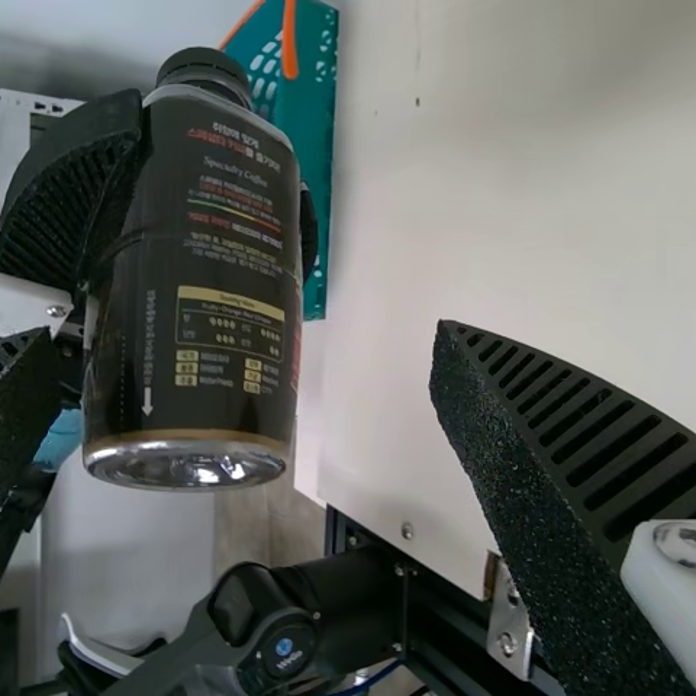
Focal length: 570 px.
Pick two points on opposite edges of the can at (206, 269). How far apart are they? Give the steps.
True size ≈ 6.4 cm
Endpoints: (94, 265), (300, 273)
Size in the image = sqrt((300 - 94)^2 + (273 - 265)^2) = 206 px
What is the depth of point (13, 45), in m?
1.047
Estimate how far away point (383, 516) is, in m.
0.516
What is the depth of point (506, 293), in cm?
39.2
